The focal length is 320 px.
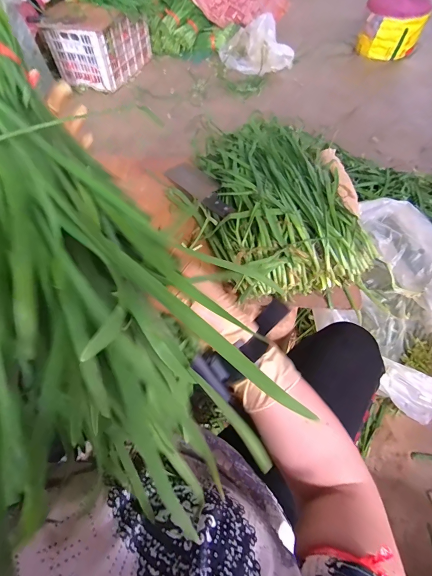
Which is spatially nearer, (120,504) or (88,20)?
(120,504)

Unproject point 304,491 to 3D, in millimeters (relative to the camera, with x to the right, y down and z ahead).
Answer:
(85, 196, 309)

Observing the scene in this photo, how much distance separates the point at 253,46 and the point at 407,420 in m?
1.996

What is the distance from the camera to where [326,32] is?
2.125m

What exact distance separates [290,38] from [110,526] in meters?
2.624

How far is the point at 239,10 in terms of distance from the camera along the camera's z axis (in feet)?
6.615

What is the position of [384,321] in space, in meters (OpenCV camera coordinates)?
(0.466, 0.092, 0.893)

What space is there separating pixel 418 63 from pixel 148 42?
156.1 cm

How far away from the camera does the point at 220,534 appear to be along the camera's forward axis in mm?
222

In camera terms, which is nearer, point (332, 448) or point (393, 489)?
point (332, 448)

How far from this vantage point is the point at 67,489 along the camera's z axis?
23.9cm

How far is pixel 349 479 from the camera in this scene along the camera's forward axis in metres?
0.301

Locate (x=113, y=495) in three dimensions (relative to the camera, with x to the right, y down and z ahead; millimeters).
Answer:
(-77, 156, 239)

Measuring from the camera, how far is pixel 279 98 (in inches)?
67.11

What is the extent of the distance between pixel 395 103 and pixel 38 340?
2.082m

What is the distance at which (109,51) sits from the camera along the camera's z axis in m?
1.627

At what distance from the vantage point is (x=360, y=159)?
130.8 cm

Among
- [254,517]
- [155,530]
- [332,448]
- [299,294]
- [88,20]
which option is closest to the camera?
[155,530]

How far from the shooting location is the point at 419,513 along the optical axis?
806 mm

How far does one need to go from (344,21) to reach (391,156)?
4.388ft

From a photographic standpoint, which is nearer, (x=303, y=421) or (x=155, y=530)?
(x=155, y=530)

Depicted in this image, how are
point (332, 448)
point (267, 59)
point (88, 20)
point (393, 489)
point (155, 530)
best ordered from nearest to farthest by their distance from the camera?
1. point (155, 530)
2. point (332, 448)
3. point (393, 489)
4. point (88, 20)
5. point (267, 59)

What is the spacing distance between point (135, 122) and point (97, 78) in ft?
1.166
